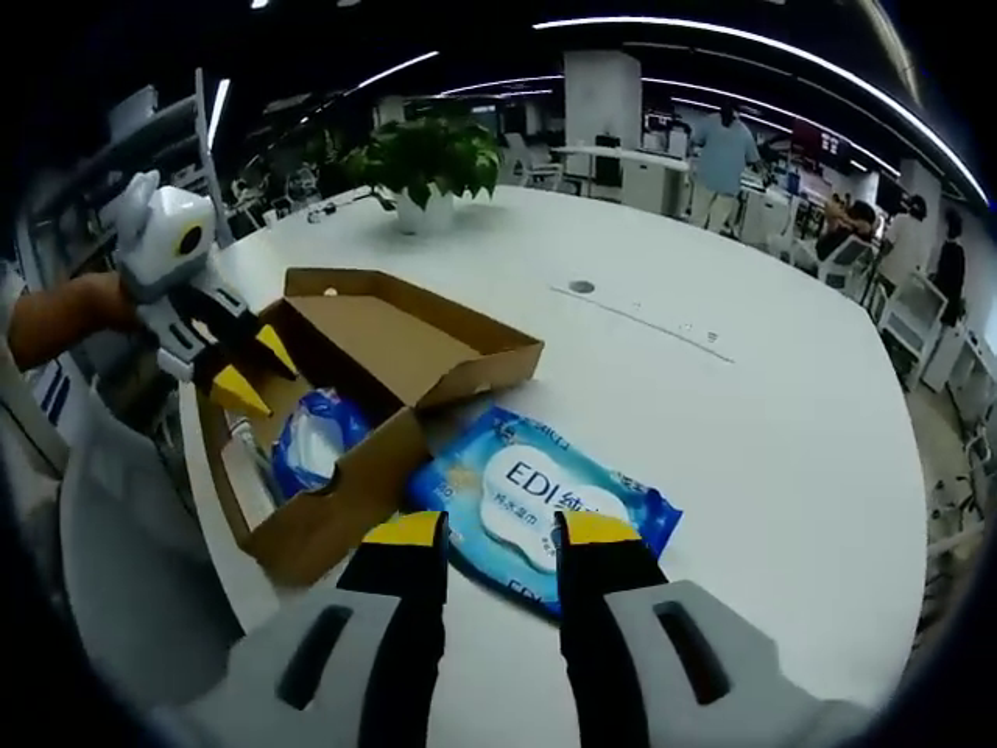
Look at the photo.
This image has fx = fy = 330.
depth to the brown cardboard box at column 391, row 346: 30.1 cm
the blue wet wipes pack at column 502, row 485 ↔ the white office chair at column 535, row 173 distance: 346.5 cm
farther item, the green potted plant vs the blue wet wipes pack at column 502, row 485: the green potted plant
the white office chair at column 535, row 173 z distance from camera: 296.0 cm
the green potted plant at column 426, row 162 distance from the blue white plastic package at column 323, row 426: 57.0 cm
